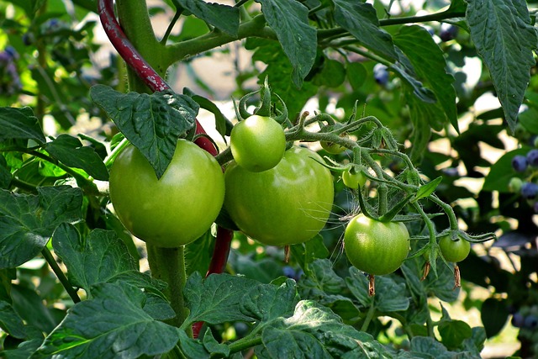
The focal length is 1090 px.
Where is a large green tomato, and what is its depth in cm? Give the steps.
Pixel: (167, 195)
Opposite edges: (110, 197), (224, 193)
Size in the image = √((224 - 110)² + (197 - 193)²) = 114 px
Real size ≈ 6.8 cm
Distance = focal length · real size / size in the image = 1090 · 6.8 / 114 = 65.0 cm
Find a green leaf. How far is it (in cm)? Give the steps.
Pixel: (97, 259)
Opposite edges: (52, 239), (161, 287)
Size in the image = √((161 - 52)² + (287 - 239)²) = 119 px
Real size ≈ 7.2 cm
Distance = focal length · real size / size in the image = 1090 · 7.2 / 119 = 65.9 cm
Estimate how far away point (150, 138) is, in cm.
61.6
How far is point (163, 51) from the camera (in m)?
0.734
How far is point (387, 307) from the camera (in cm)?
84.2
